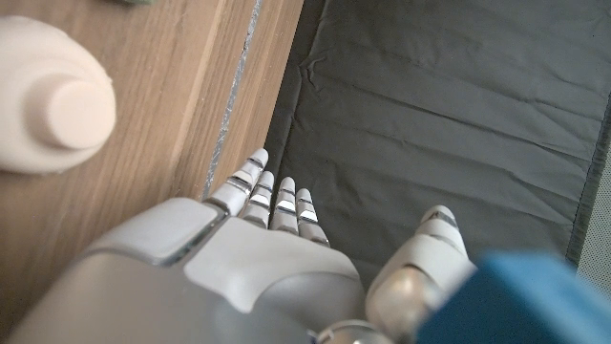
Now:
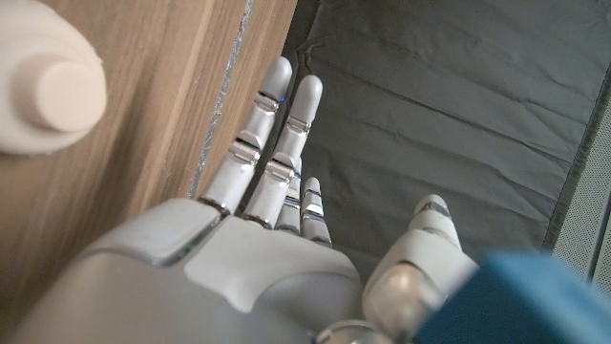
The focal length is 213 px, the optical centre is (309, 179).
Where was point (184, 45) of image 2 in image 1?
[191, 65]
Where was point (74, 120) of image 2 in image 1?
[85, 138]
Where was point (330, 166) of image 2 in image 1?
[337, 177]
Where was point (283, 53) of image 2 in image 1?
[286, 71]
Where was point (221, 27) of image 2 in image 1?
[225, 46]
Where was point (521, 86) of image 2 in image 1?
[528, 86]
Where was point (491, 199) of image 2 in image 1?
[506, 203]
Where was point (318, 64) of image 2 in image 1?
[321, 78]
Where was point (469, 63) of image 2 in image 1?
[471, 67]
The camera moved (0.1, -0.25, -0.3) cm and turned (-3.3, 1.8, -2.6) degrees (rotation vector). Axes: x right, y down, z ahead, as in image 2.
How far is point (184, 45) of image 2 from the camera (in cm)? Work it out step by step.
Match in image 1: (191, 65)
Lens distortion: small, but non-square pixels can throw off triangulation
Depth by eye ≈ 16.8 cm
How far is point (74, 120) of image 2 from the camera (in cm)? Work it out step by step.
Match in image 1: (85, 138)
Lens distortion: small
With the camera's turn undone = (85, 138) rotated by (3.3, -1.8, 2.6) degrees = (69, 113)
Parallax in y = 113 - 120 = -7 px, too small to triangulate
Depth by eye ≈ 8.2 cm
